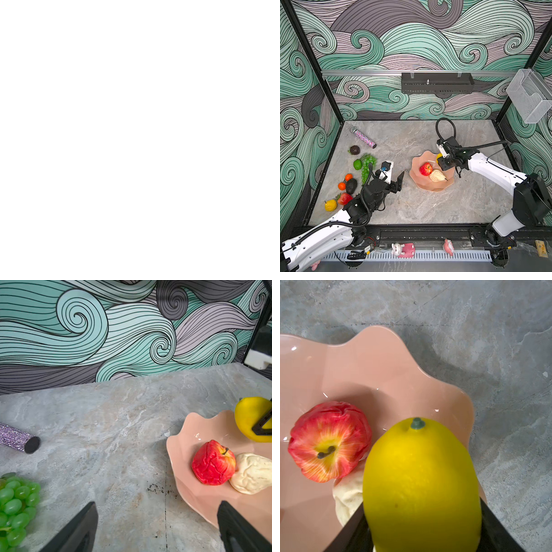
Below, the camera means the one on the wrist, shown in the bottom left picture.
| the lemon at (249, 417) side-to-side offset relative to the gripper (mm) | 161 right |
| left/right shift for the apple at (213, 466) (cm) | 9.7 right |
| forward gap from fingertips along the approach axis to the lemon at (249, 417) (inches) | 6.8 |
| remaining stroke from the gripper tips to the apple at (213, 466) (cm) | 13.4 |
